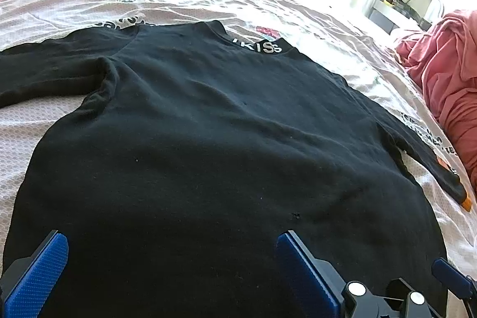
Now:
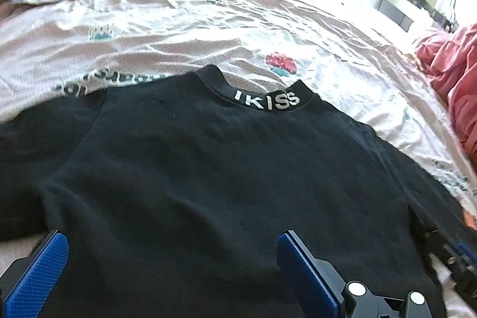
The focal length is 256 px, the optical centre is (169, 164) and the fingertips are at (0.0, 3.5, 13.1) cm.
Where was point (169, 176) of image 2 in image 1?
[188, 71]
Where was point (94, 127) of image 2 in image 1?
[132, 41]
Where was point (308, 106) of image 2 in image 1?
[289, 54]
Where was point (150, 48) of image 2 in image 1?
[168, 9]
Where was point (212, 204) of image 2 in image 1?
[222, 88]
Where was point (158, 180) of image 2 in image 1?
[181, 72]
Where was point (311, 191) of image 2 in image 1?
[295, 99]
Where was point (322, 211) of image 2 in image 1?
[304, 110]
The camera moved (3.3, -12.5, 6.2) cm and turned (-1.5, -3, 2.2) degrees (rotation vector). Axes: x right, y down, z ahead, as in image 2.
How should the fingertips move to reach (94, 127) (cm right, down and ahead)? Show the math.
Same point in image 1: (132, 41)
Lens distortion: too large to triangulate
Depth ≈ 22.9 cm
Right of the camera ≈ -7.0 cm
Down from the camera ≈ -3.5 cm
Offset = (right, down, depth) - fingertips = (-7.0, -3.5, 22.9) - (0.0, 3.5, 13.1) = (-7.0, -7.0, 9.8) cm
If I closed now, would that point be between the fingertips? no
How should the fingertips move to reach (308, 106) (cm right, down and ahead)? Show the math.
Same point in image 1: (289, 54)
Lens distortion: too large to triangulate
Depth ≈ 28.4 cm
Right of the camera ≈ 17.6 cm
Down from the camera ≈ -7.4 cm
Offset = (right, down, depth) - fingertips = (17.6, -7.4, 28.4) - (0.0, 3.5, 13.1) = (17.6, -10.9, 15.3) cm
If I closed now, would that point be between the fingertips? no
